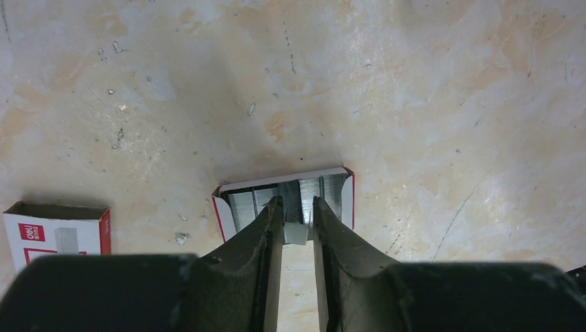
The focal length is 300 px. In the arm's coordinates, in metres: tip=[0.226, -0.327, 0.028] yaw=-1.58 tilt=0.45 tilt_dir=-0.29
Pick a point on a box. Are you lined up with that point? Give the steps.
Box: pixel (50, 229)
Going straight down, the gripper lands at: (295, 197)
Error right in the image ≈ -0.118 m
Error up in the image ≈ -0.006 m
Image right, in the arm's axes = (cos(yaw), sin(yaw)) = (cos(-1.58), sin(-1.58)) = (-0.009, -1.000)
Image up, in the arm's axes = (-sin(yaw), cos(yaw)) = (1.000, -0.009)
Move = error right * image right + error up * image up = -0.118 * (-0.009, -1.000) + (-0.006) * (1.000, -0.009) = (-0.005, 0.118) m
New position = tip + move = (0.226, -0.327) + (-0.005, 0.118) = (0.221, -0.209) m
Length of the move = sqrt((-0.005)^2 + 0.118^2) = 0.118 m
Lined up (within 0.02 m)? 0.118 >= 0.02, so no
